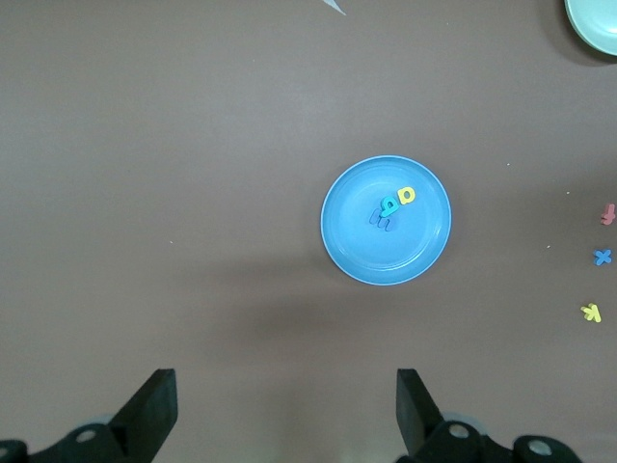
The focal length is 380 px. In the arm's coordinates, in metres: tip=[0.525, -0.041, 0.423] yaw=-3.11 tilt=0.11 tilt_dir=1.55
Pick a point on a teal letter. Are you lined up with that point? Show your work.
Teal letter: pixel (389, 204)
Where the gripper would land: (306, 221)
Gap right in the image ≈ 0.129 m
Gap up in the image ≈ 0.024 m
Image right, in the arm's axes = (cos(yaw), sin(yaw)) = (cos(-3.11), sin(-3.11)) = (-1.000, -0.032)
Image up, in the arm's axes = (-sin(yaw), cos(yaw)) = (0.032, -1.000)
Move = gap right × image right + gap up × image up = 0.129 × (-1.000, -0.032) + 0.024 × (0.032, -1.000) = (-0.128, -0.028) m
New position = tip + move = (0.525, -0.041) + (-0.128, -0.028) = (0.397, -0.069) m
Length of the move = √((-0.128)² + (-0.028)²) = 0.131 m
Lined up (within 0.02 m)? 0.131 ≥ 0.02, so no
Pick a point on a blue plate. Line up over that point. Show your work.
Blue plate: pixel (386, 257)
Where the gripper would land: (306, 221)
Gap right in the image ≈ 0.123 m
Gap up in the image ≈ -0.059 m
Image right, in the arm's axes = (cos(yaw), sin(yaw)) = (cos(-3.11), sin(-3.11)) = (-1.000, -0.032)
Image up, in the arm's axes = (-sin(yaw), cos(yaw)) = (0.032, -1.000)
Move = gap right × image right + gap up × image up = 0.123 × (-1.000, -0.032) + (-0.059) × (0.032, -1.000) = (-0.125, 0.055) m
New position = tip + move = (0.525, -0.041) + (-0.125, 0.055) = (0.400, 0.014) m
Length of the move = √((-0.125)² + 0.055²) = 0.137 m
Lined up before the move (within 0.02 m)? 0.137 ≥ 0.02, so no
